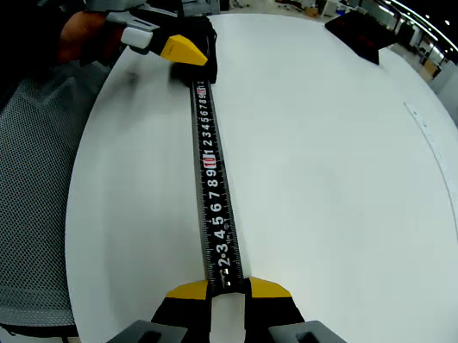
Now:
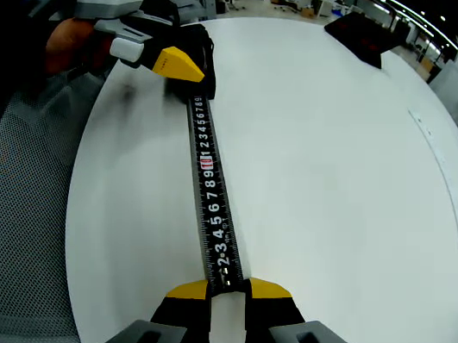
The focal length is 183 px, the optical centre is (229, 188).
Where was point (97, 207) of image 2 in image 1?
[98, 183]
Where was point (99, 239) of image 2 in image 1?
[98, 213]
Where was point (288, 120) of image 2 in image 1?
[285, 106]
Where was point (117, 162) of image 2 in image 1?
[121, 141]
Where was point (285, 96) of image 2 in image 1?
[284, 86]
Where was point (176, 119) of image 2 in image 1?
[179, 101]
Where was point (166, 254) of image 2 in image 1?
[163, 226]
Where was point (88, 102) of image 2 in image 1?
[94, 88]
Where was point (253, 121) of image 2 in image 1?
[251, 106]
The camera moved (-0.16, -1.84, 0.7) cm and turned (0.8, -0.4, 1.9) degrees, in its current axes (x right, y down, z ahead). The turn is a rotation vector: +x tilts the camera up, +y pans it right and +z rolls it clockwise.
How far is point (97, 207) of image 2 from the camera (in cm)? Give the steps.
In image 1: (98, 183)
Lens distortion: too large to triangulate
Depth by eye ≈ 15.1 cm
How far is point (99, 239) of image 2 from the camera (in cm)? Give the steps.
In image 1: (98, 213)
Lens distortion: too large to triangulate
Depth by eye ≈ 13.9 cm
